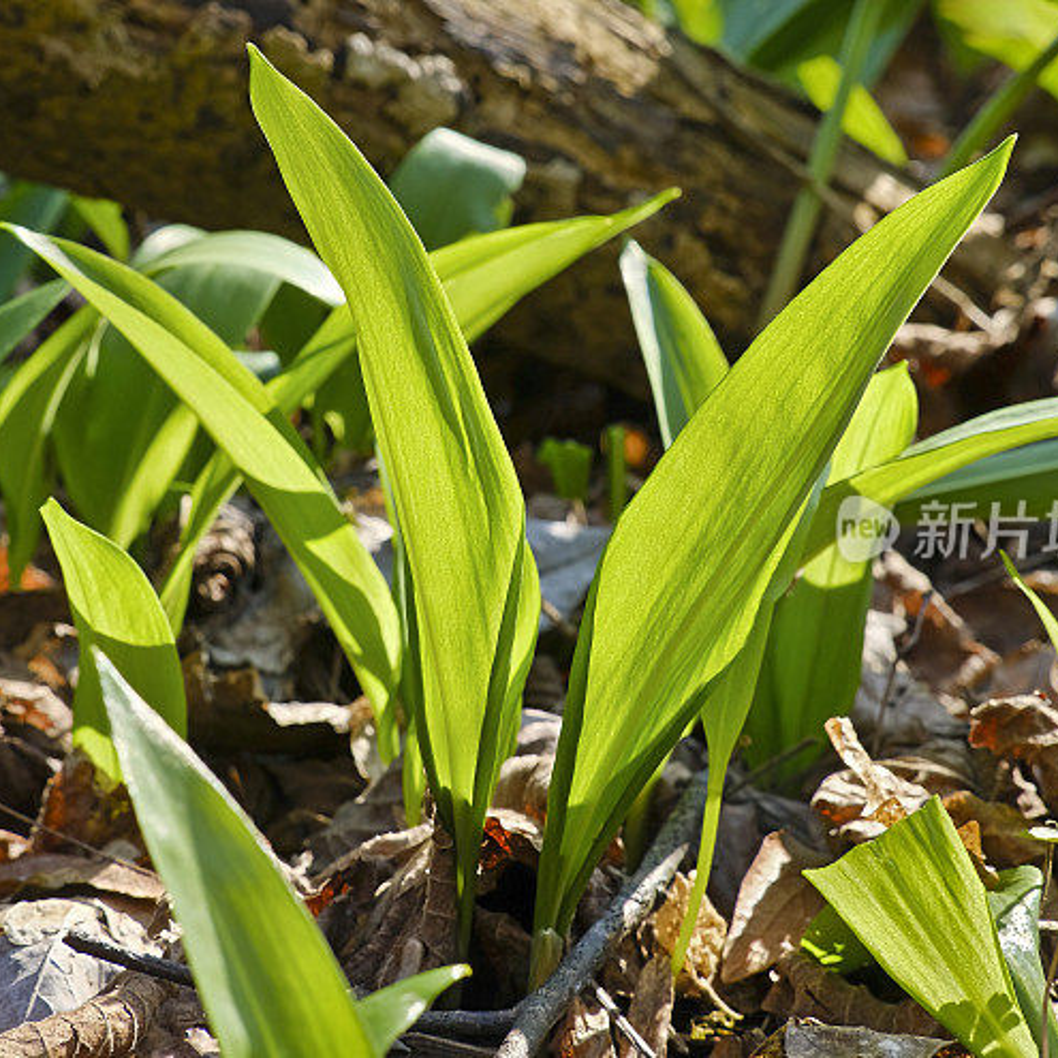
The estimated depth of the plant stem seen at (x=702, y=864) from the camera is 37.4 cm.
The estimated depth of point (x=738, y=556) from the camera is 33.2 cm.
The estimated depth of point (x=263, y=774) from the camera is 50.3 cm.
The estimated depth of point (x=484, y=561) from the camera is 34.9 cm.
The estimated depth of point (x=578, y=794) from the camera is 36.0 cm.
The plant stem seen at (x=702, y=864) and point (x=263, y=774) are 16.7 cm apart.
